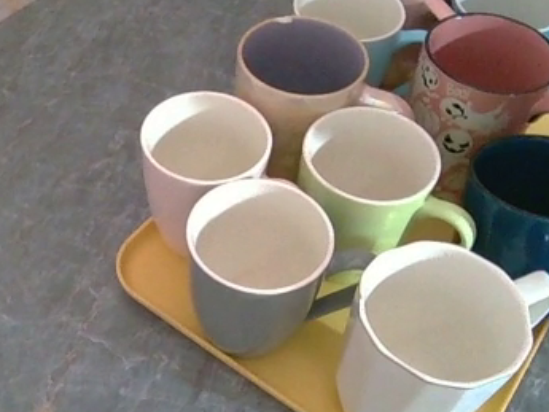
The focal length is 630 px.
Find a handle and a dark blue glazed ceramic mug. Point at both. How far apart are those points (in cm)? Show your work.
Handle: pixel (541, 293), depth ≈ 32.8 cm
Dark blue glazed ceramic mug: pixel (548, 201), depth ≈ 41.2 cm
Offset in the image plane ≈ 7.7 cm
Depth offset = 41.2 - 32.8 = 8.4 cm
Distance = sqrt(offset in the image plane^2 + depth offset^2) = sqrt(7.7^2 + 8.4^2) = 11.4 cm
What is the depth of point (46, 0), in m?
0.659
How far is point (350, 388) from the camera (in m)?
0.353
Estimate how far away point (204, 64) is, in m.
0.595
